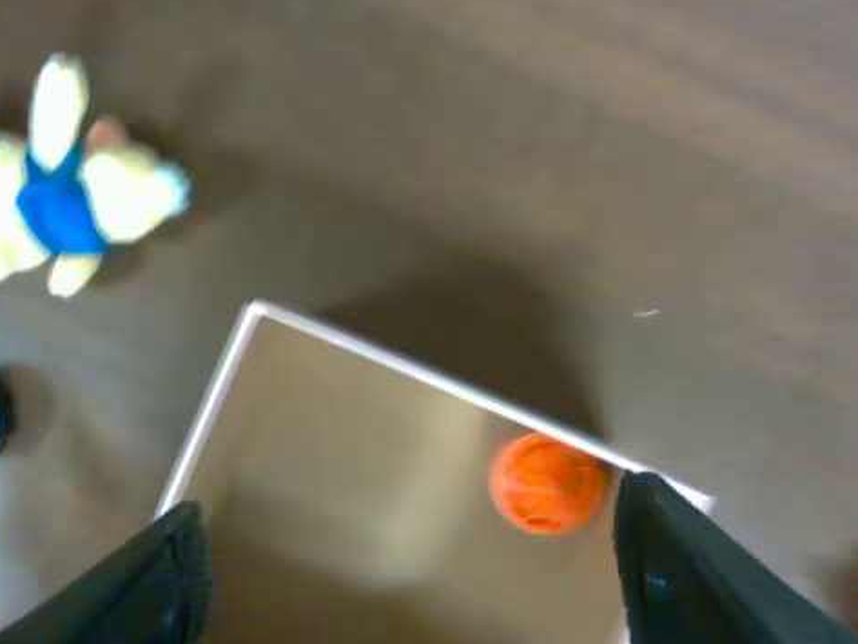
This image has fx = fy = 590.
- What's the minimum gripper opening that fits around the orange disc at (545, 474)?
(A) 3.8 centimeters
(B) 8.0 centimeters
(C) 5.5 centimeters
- C
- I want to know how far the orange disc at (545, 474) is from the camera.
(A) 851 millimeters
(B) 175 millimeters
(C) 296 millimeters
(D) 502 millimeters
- C
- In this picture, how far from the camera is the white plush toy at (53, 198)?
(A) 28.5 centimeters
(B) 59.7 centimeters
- A
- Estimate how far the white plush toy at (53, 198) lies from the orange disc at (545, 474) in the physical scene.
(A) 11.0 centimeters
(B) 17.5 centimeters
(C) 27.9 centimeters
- C
